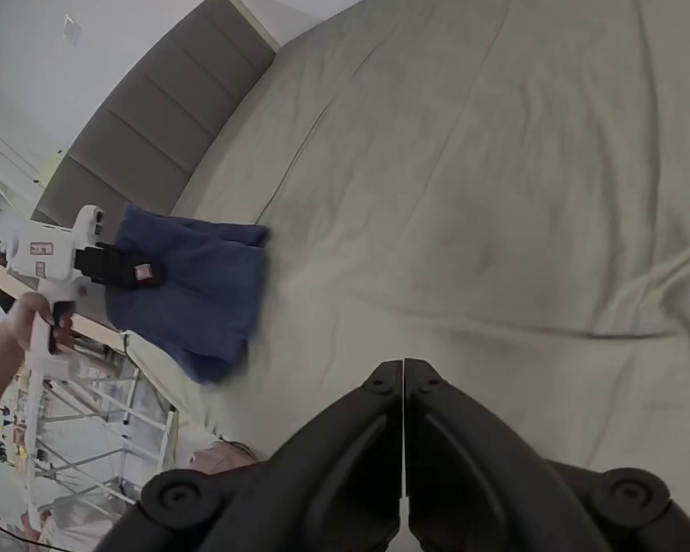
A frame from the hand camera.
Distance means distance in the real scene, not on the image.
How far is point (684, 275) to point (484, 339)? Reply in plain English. The actual distance between point (684, 275) and point (484, 339) is close to 0.162 meters.
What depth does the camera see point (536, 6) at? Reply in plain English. Point (536, 6) appears at a camera distance of 0.319 meters.
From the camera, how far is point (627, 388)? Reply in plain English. From the viewpoint of this photo, point (627, 388) is 0.148 meters away.
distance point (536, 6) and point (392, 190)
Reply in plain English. The 3D distance between point (536, 6) and point (392, 190) comes to 0.403 meters.
